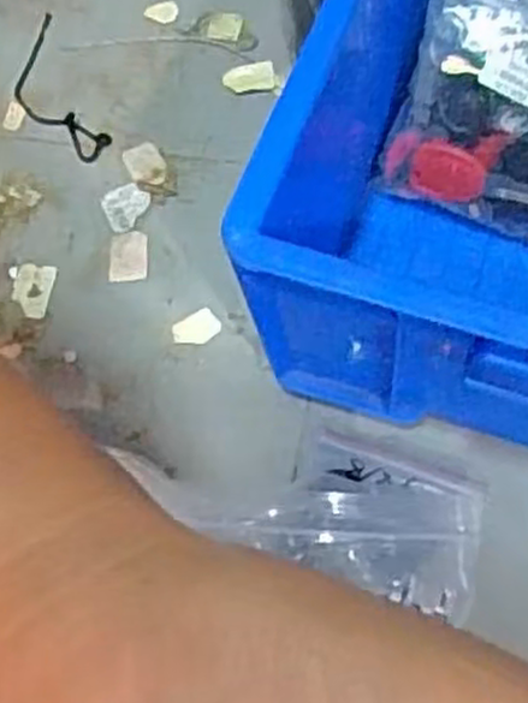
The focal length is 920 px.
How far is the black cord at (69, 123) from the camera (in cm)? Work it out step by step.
Edges: (36, 36), (97, 161)
Actual span: about 8.0 cm
Span in pixels = sqrt((97 - 36)^2 + (161 - 36)^2) = 139 px
Distance = focal length * actual span / span in pixels = 920 * 8.0 / 139 = 52.9 cm
